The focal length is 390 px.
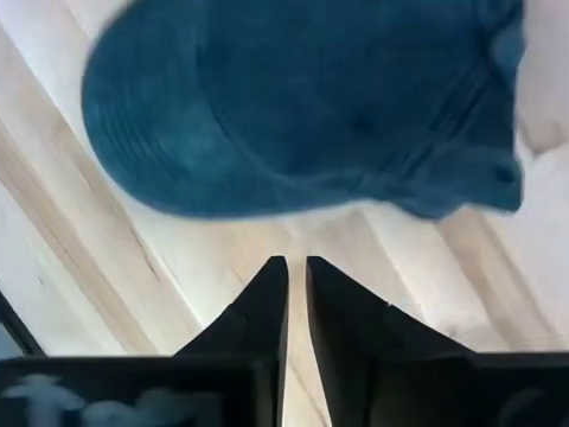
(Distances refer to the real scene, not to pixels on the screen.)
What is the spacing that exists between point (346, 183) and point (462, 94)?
73mm

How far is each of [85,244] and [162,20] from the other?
168 mm

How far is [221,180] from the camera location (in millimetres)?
197

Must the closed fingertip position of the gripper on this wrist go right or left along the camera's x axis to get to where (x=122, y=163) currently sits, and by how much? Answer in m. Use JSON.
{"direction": "left", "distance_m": 0.091}

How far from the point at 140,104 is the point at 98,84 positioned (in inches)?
1.16

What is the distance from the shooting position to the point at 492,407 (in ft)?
0.127

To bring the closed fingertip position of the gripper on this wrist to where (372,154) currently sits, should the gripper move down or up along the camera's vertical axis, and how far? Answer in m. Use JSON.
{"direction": "up", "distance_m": 0.042}

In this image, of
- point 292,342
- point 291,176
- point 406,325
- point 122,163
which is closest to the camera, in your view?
point 406,325

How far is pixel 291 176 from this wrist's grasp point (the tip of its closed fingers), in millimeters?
69

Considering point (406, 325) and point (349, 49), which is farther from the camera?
point (349, 49)

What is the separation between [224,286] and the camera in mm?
257

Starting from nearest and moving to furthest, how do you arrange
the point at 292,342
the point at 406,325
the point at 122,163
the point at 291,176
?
the point at 406,325 → the point at 291,176 → the point at 122,163 → the point at 292,342

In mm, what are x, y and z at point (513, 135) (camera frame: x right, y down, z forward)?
(109, -37, 188)

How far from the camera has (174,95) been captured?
0.178 metres

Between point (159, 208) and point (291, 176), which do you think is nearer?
point (291, 176)

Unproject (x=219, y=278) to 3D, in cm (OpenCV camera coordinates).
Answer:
(-4.3, 4.3, 25.6)

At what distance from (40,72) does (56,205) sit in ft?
0.291

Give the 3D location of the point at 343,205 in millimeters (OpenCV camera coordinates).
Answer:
(33, -5, 224)

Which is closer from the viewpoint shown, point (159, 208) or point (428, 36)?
point (428, 36)

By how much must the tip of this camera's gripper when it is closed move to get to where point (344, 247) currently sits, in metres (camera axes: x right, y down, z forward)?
(0.030, 0.002, 0.124)

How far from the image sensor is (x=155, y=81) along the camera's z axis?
0.592ft

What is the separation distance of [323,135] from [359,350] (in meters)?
0.125

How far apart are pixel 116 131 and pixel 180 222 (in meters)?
0.076

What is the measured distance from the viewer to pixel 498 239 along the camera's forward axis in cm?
21.5

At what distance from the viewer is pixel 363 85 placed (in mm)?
182

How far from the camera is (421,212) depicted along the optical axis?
214 mm

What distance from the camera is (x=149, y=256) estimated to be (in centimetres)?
26.2
